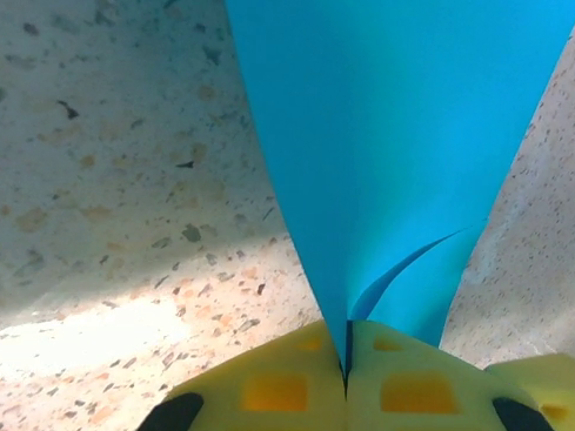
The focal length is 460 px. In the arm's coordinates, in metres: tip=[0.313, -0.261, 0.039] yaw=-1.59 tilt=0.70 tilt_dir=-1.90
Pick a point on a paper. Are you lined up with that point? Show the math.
Paper: at (402, 26)
Going straight down, the gripper lands at: (274, 260)
Gap right in the picture ≈ 0.035 m
Gap up in the picture ≈ 0.051 m
Picture right, in the arm's axes = (cos(yaw), sin(yaw)) = (cos(-1.59), sin(-1.59)) = (-0.019, -1.000)
Picture up, in the arm's axes = (-sin(yaw), cos(yaw)) = (1.000, -0.019)
Move = gap right × picture right + gap up × picture up = 0.035 × (-0.019, -1.000) + 0.051 × (1.000, -0.019) = (0.050, -0.036) m
Target = tip + move = (0.313, -0.261) + (0.050, -0.036) = (0.363, -0.297) m
Length of the move = √(0.050² + (-0.036)²) = 0.062 m
Lined up (within 0.02 m)? 0.062 ≥ 0.02, so no
